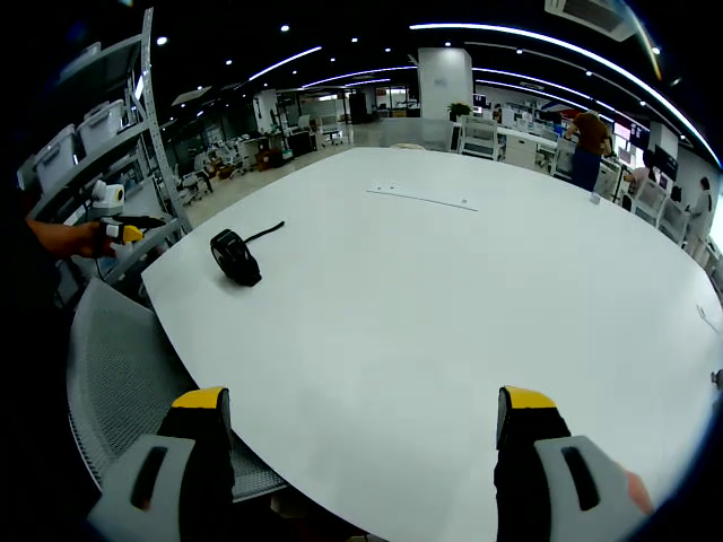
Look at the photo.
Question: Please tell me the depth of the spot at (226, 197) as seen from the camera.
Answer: 312.4 centimeters

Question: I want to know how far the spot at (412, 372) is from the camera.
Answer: 23.7 centimeters

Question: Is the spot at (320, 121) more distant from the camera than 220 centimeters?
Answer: yes

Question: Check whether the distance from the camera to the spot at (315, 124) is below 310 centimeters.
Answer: no

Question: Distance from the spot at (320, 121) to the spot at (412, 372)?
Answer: 616.2 centimeters

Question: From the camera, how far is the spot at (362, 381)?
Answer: 23.6 centimeters

